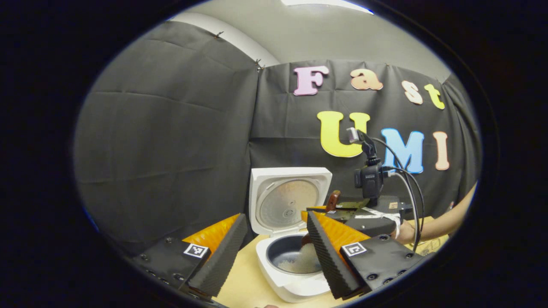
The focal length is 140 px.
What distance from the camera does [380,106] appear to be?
662 millimetres

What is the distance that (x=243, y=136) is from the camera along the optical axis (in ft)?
3.199

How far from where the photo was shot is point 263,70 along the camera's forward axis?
108.2 centimetres

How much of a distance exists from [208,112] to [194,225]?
2.529 feet

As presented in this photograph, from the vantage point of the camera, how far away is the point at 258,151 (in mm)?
1020

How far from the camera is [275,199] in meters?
0.363

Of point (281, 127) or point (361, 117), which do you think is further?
point (281, 127)

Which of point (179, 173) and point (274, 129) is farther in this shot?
point (274, 129)

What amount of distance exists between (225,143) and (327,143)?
0.658m

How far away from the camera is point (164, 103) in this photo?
0.447 meters

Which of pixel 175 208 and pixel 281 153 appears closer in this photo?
pixel 175 208

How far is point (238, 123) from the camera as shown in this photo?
0.924 m

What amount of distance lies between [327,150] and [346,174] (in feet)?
0.715

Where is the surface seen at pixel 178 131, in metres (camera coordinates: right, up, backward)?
(-0.479, 0.145, -0.551)

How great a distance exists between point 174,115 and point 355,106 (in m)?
1.085

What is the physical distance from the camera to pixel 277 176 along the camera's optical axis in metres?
0.317

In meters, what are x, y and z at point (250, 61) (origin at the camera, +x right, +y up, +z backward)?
(-0.224, 0.995, -0.960)

